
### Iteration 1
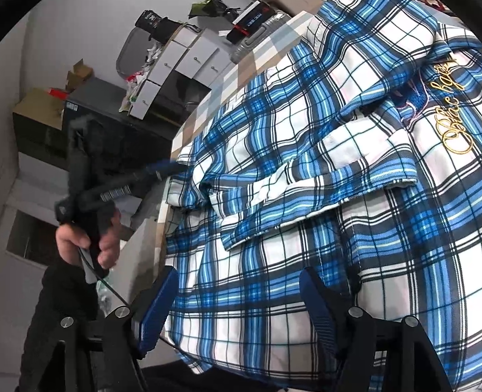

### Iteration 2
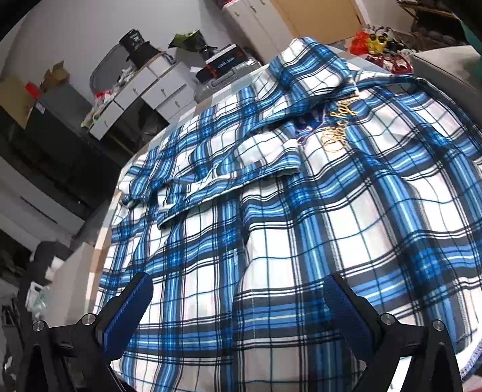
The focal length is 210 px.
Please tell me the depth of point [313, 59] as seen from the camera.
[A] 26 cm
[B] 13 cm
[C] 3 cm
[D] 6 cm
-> A
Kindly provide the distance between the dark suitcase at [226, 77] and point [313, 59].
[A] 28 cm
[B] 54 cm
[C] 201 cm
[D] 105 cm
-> D
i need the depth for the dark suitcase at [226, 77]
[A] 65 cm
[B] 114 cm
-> B
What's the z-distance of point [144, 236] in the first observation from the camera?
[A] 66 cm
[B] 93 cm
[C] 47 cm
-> C
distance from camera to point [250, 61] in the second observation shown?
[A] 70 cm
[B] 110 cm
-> B
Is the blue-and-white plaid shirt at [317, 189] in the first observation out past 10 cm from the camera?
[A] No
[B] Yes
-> B
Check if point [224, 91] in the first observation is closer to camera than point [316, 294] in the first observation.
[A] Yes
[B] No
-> B
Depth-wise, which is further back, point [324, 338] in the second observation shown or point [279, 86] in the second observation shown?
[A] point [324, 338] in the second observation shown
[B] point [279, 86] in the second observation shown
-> B
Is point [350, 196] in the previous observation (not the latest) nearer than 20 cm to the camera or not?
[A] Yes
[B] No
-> A
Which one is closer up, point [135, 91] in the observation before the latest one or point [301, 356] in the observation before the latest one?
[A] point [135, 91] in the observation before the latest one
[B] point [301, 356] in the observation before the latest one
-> B
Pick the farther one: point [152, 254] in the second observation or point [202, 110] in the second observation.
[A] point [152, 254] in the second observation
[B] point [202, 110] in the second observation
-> B
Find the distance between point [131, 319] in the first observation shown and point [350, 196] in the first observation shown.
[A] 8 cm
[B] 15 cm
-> B
